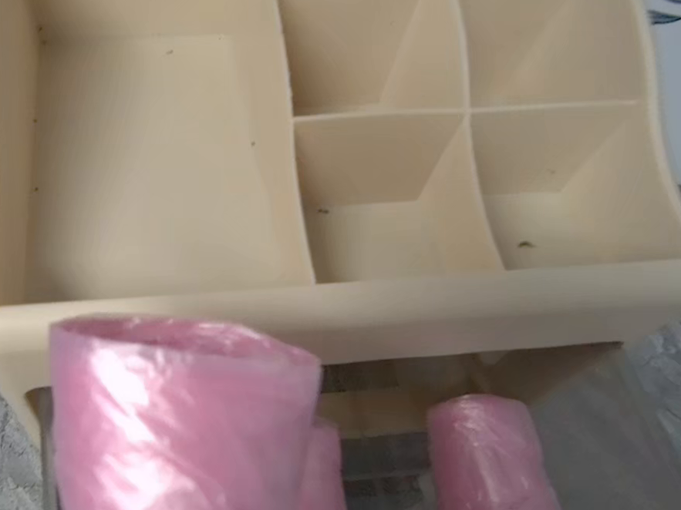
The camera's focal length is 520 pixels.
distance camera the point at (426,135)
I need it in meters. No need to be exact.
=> It's roughly 0.18 m from the lens.
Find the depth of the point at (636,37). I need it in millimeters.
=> Maybe 201 mm.
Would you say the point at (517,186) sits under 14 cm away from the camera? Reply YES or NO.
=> NO
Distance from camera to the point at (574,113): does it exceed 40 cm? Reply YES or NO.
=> NO
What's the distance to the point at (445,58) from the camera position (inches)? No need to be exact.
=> That's 7 in.
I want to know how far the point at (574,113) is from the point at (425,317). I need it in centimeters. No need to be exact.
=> 8 cm
